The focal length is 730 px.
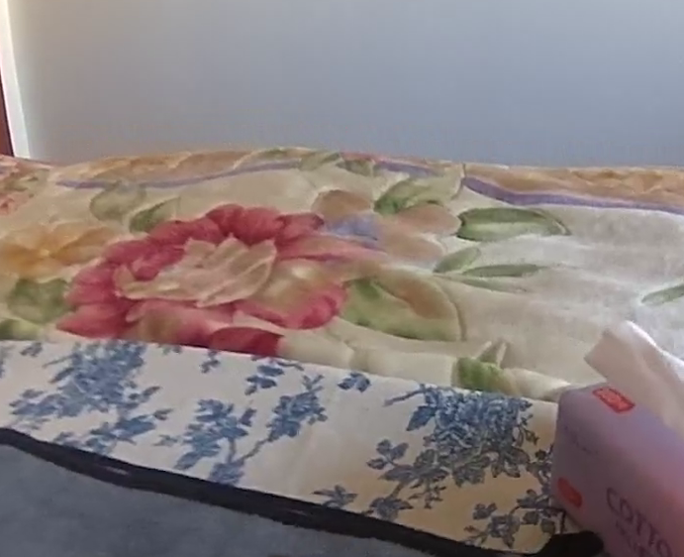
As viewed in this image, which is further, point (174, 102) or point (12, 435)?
point (174, 102)

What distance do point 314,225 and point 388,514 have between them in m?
0.413

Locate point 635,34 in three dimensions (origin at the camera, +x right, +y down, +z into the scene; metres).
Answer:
(0.566, -0.503, 1.321)

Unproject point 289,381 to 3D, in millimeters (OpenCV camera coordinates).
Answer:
(-29, 56, 400)

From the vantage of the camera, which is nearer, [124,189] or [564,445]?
[564,445]

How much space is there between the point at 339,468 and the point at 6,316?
1.192ft

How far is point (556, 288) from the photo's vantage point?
539 mm

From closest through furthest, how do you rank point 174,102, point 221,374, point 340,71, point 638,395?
point 638,395 → point 221,374 → point 340,71 → point 174,102

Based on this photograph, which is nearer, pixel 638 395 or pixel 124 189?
pixel 638 395

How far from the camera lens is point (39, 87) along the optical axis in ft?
6.127

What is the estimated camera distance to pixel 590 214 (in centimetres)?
65.0

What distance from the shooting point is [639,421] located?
0.823 ft

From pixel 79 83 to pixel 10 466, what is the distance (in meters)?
1.699

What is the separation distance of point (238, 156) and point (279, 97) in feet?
2.728

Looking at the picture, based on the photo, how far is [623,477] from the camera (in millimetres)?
245

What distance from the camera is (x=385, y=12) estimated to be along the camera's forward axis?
1487 millimetres

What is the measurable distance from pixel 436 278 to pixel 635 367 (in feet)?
1.095

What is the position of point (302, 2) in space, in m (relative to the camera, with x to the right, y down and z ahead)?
(-0.093, -0.610, 1.538)

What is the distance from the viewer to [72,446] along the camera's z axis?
364 mm

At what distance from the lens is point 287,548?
0.272 meters

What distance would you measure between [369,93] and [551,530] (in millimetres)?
1385

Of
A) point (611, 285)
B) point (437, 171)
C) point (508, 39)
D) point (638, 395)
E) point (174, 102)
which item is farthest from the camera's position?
point (174, 102)

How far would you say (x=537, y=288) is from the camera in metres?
0.544
